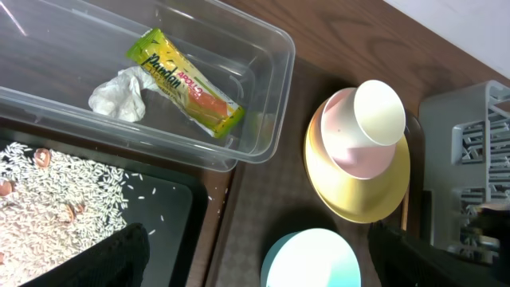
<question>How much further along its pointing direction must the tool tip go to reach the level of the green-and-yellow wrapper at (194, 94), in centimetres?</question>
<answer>21.3</answer>
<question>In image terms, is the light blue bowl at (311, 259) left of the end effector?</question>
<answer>No.</answer>
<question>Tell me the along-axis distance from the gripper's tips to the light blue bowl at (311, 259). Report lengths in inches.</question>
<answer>6.1</answer>
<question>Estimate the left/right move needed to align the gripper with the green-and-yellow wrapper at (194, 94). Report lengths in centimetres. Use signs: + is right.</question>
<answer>-7.0</answer>
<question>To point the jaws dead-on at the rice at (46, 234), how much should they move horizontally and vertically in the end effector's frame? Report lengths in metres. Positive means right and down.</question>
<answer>(-0.195, 0.108)</answer>
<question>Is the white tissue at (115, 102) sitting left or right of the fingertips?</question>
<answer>left</answer>
